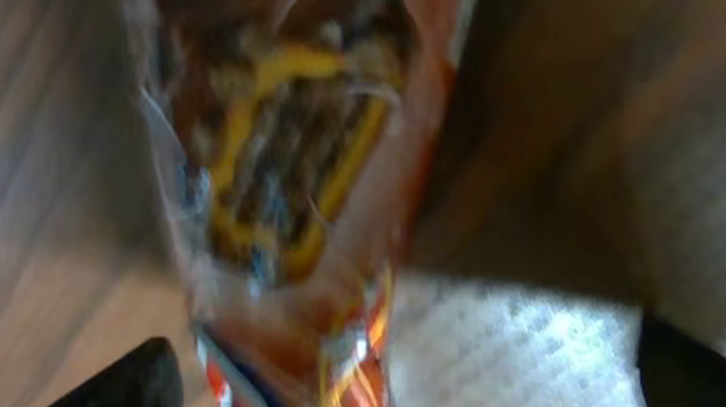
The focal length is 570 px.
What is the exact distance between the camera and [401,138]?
0.079m

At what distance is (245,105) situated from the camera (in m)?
0.078

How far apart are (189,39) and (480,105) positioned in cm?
4.1

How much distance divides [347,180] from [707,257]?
56mm

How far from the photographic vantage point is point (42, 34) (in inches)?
3.63

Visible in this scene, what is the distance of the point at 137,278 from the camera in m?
0.109

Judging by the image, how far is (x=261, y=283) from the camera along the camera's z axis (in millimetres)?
86

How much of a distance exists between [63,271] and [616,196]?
0.100 m

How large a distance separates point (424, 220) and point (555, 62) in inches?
1.24

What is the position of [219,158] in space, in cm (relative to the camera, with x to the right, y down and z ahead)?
(-2.0, -0.6, 8.1)

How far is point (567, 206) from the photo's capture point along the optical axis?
0.085 metres

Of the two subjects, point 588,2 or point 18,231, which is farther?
point 18,231

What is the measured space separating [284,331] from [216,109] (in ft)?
0.115

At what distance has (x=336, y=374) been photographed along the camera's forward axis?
9.3 cm

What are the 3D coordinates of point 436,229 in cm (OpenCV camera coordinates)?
(1.2, 0.4, 9.1)

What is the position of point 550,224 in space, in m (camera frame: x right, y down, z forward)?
(0.029, 0.003, 0.087)

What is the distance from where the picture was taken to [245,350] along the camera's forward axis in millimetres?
91

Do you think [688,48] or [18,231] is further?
[18,231]

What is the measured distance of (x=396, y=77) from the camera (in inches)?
2.97
